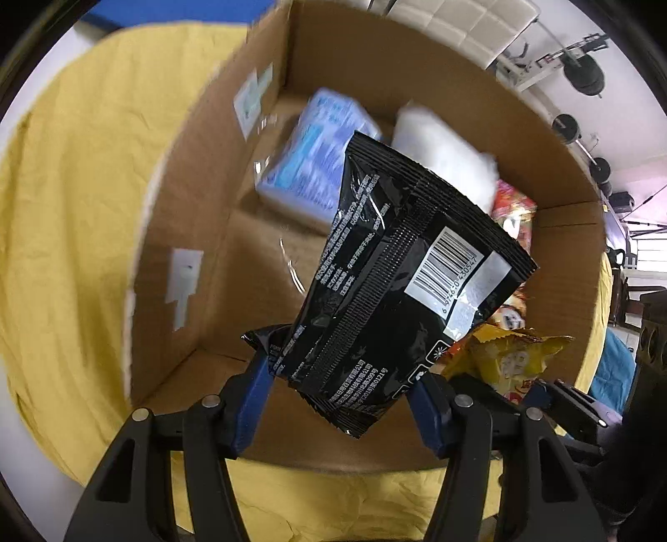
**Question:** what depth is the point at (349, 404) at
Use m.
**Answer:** 0.101

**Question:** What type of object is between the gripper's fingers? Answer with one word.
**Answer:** Bag

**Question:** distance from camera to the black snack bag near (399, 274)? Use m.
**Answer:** 0.080

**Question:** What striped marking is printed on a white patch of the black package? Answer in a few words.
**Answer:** A black-and-white barcode

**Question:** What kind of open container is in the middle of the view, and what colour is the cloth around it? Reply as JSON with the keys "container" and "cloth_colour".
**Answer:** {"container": "cardboard box", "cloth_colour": "yellow"}

